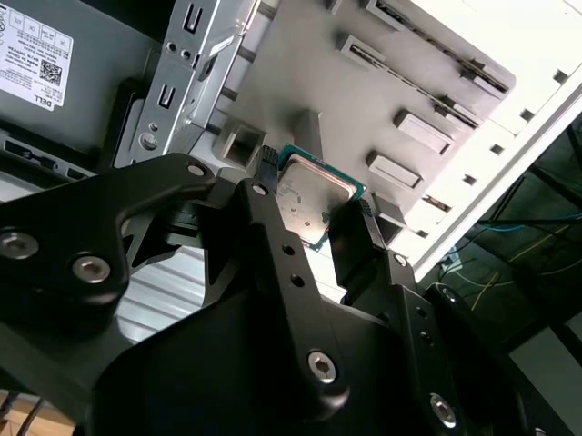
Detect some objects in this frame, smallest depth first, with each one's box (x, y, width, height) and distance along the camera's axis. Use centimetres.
- grey plastic panel: [0, 0, 159, 152], 17.7 cm
- grey plastic panel: [229, 0, 284, 213], 32.3 cm

